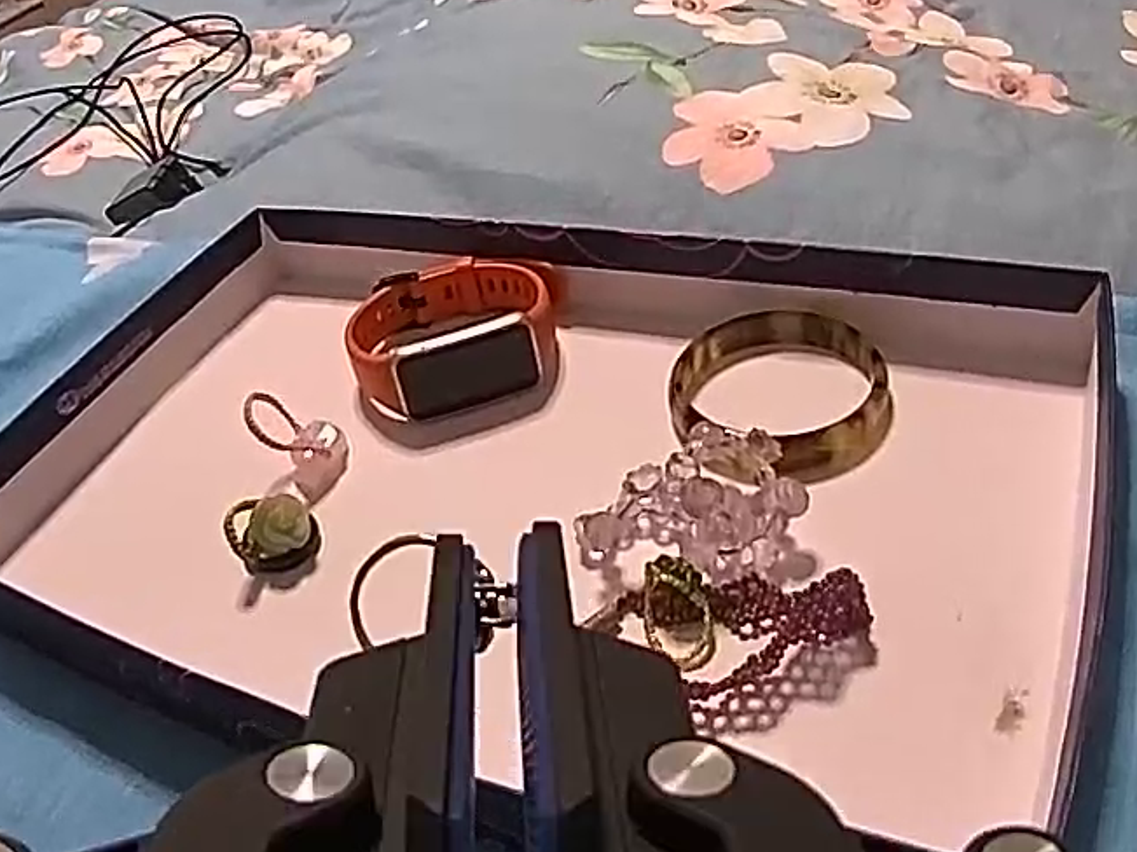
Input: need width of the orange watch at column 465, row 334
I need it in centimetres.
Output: Roughly 6.3 cm.
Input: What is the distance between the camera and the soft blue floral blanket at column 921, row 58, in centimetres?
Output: Roughly 62.1 cm.
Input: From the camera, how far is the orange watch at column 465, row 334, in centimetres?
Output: Roughly 31.1 cm.
